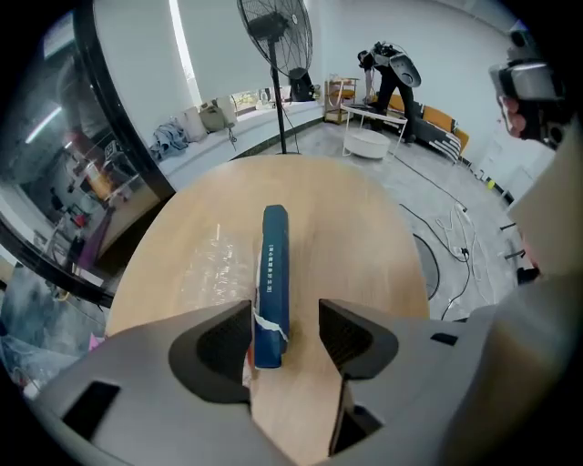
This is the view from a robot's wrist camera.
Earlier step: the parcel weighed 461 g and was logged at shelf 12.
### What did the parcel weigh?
461 g

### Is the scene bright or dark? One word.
Bright

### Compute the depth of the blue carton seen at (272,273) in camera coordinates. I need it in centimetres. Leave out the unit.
13.0

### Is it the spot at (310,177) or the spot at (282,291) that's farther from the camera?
spot at (310,177)

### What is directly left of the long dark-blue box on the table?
Clear bubble wrap

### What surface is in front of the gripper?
It is a light wooden table with a rounded edge.

